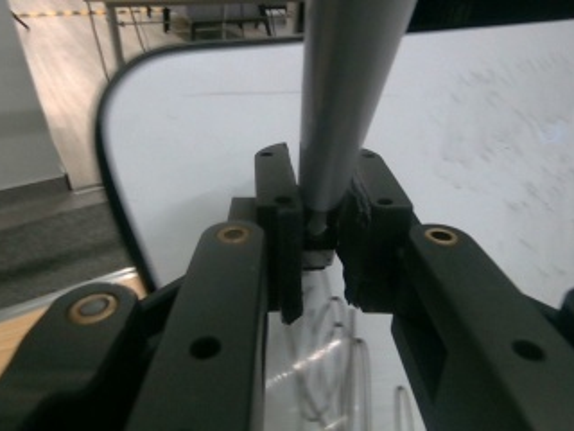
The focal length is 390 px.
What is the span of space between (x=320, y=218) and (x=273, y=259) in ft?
0.053

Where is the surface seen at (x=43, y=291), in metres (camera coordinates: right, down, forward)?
(-0.695, 0.218, 1.110)

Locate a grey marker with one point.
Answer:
[348, 99]

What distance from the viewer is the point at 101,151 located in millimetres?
107

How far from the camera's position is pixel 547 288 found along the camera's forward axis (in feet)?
0.574

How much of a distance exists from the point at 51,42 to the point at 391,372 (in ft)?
11.043

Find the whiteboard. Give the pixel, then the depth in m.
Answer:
(517, 135), 0.195 m

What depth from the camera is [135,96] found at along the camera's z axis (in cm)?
11.4

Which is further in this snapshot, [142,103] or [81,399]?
[142,103]

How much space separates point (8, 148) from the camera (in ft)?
4.147

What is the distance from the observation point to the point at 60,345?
55 mm

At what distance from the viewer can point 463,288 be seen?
0.064 m

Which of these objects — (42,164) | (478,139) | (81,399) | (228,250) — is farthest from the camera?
(42,164)

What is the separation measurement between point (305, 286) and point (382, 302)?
0.099ft

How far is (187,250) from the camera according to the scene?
0.109 meters

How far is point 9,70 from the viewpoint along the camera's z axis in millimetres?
1160

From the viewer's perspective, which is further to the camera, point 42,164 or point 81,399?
point 42,164

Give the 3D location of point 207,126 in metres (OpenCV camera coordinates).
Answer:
(-0.025, -0.028, 0.122)

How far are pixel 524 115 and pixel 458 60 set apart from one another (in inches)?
1.93
